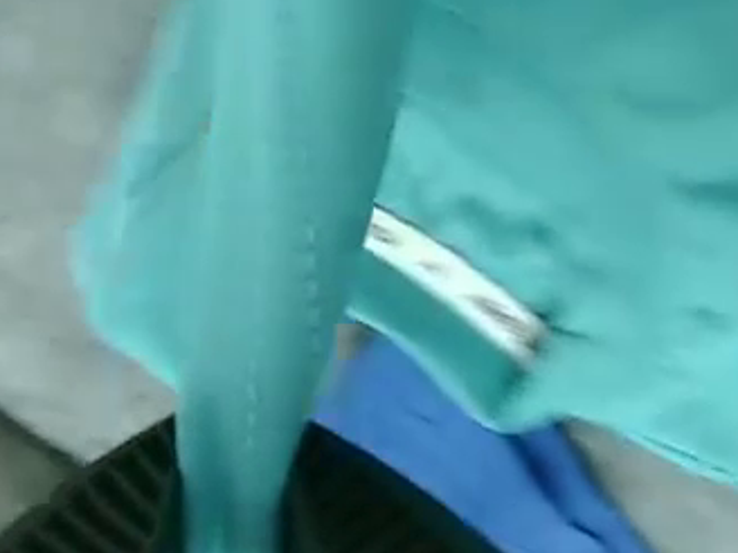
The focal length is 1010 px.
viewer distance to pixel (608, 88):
22.2 centimetres
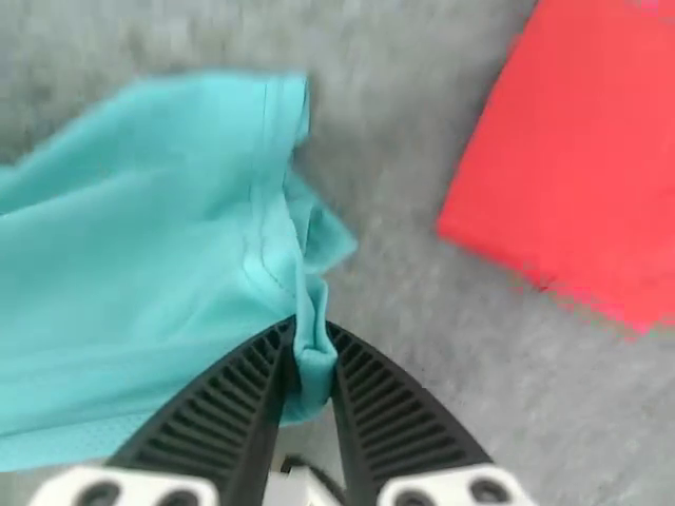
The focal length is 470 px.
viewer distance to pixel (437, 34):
24.5 centimetres
